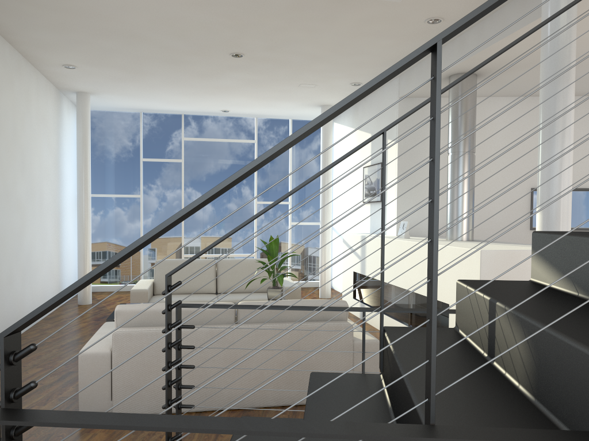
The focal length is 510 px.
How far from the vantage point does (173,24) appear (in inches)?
144

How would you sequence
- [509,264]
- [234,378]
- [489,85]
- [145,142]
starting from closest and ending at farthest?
1. [234,378]
2. [509,264]
3. [489,85]
4. [145,142]

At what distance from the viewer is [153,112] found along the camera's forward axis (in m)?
6.86

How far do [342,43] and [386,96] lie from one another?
1.38 metres

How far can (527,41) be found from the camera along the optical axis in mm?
3357

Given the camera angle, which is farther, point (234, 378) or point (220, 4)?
point (220, 4)

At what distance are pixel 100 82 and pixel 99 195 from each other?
189cm

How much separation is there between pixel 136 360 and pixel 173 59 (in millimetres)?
2889

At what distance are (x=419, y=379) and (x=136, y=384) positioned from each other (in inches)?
73.0

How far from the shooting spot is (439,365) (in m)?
1.29

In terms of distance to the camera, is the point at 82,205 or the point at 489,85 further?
the point at 82,205

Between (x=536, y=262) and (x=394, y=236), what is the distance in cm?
318

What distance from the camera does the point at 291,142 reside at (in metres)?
0.84

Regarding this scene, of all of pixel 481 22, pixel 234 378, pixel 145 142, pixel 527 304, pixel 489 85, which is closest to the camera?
pixel 527 304

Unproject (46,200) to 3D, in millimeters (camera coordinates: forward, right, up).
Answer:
(5147, -2505, 335)

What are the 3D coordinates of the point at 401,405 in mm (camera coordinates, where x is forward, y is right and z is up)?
(1243, 260, -418)

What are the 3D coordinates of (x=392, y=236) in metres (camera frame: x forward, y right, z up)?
(4.83, 0.93, -0.03)

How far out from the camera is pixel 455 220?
4.16 metres

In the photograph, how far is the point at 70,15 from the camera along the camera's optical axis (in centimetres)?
350

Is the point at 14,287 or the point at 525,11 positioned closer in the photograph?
the point at 525,11

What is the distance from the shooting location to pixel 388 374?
5.02 ft

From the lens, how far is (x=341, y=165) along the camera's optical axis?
6812 millimetres

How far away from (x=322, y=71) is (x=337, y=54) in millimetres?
513
